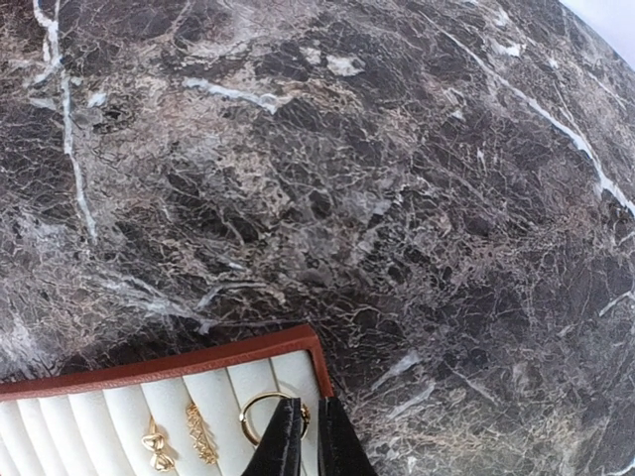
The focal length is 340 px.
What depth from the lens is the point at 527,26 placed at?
15.6 centimetres

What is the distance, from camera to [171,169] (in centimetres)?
12.2

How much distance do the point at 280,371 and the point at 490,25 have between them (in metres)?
0.207

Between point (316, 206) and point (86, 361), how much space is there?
4.36 inches

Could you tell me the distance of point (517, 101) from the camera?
14.7 centimetres

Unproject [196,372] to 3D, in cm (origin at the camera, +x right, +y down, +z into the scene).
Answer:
(-3.4, 4.1, 9.6)

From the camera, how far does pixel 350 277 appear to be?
0.126 m

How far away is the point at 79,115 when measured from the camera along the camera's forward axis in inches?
4.66

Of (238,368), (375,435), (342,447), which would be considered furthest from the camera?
(375,435)

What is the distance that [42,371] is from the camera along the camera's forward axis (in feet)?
0.348

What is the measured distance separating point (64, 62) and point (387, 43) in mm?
156

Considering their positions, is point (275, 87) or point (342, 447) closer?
point (342, 447)

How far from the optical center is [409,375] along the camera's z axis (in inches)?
4.95

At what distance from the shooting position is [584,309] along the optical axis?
0.141 m

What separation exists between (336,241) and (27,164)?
14.1 centimetres

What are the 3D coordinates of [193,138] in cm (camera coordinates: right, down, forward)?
(-4.5, -3.9, 12.4)

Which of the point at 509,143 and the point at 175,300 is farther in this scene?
the point at 509,143
